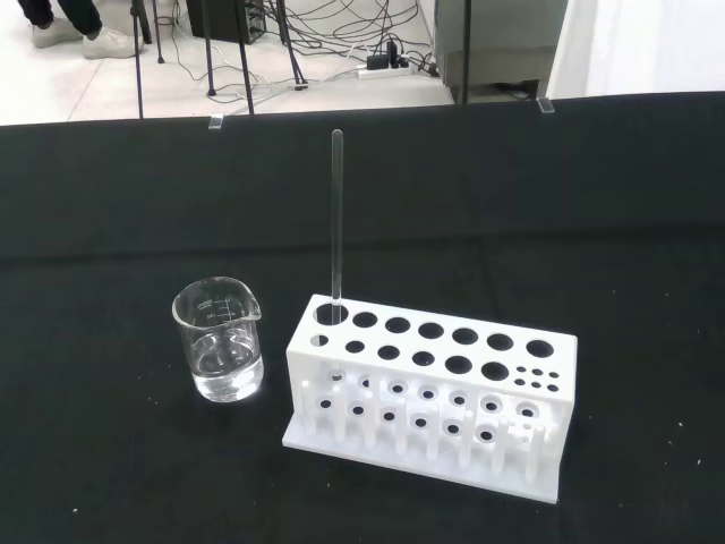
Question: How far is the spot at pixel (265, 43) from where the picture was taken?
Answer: 317 centimeters

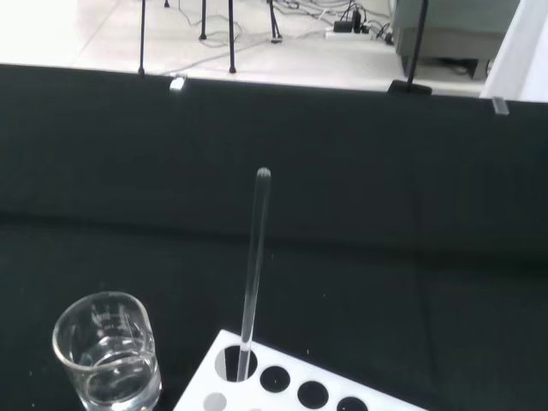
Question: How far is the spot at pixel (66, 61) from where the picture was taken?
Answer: 233 centimeters

